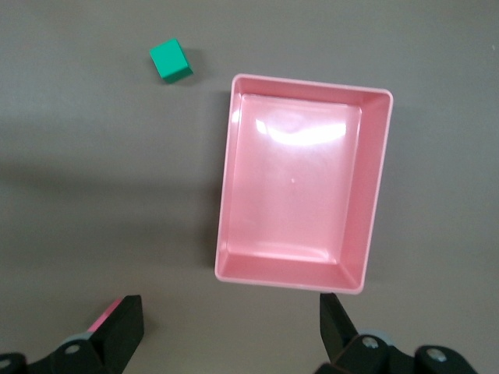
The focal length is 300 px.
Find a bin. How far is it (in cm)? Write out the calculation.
Position in the image: (312, 83)
Edges: (291, 288), (313, 82)
Apparent size = sqrt((313 - 291)^2 + (288 - 82)^2) = 207 px
Actual size ≈ 32.6 cm
Distance from the camera = focal length * actual size / apparent size = 300 * 32.6 / 207 = 47.2 cm
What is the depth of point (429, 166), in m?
0.555
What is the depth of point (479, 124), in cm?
54.3
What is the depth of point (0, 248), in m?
0.585
